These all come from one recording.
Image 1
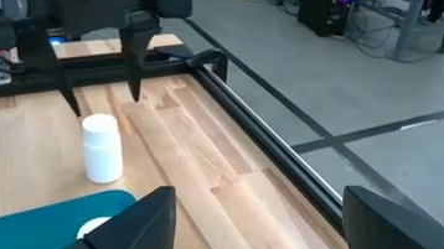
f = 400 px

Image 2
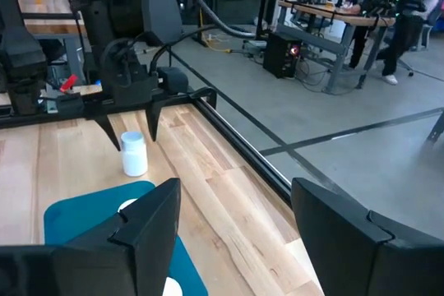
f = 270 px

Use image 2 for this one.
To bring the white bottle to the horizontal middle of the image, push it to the right.
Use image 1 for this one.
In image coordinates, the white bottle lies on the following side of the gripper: left.
